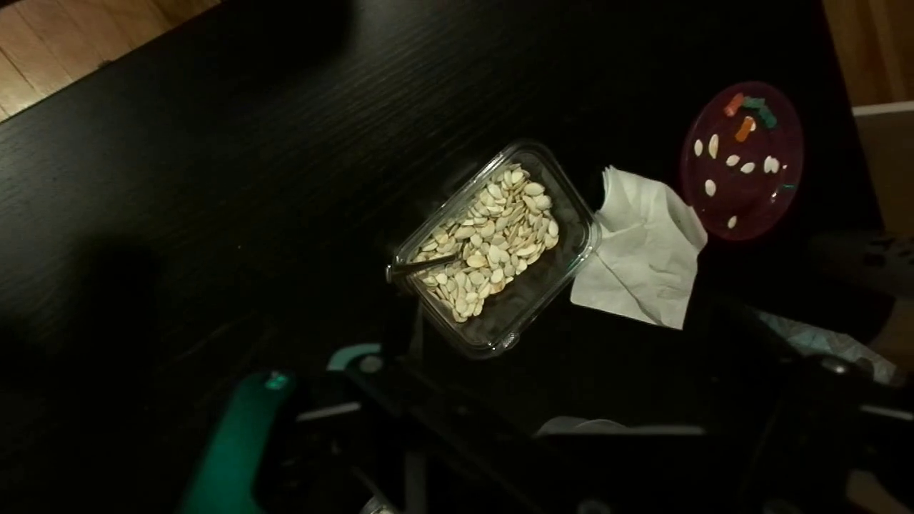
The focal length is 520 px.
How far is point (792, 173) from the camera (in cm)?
64.6
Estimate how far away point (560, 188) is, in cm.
50.3
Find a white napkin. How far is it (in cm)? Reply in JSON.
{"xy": [636, 277], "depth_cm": 59.6}
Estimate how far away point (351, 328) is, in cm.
49.2
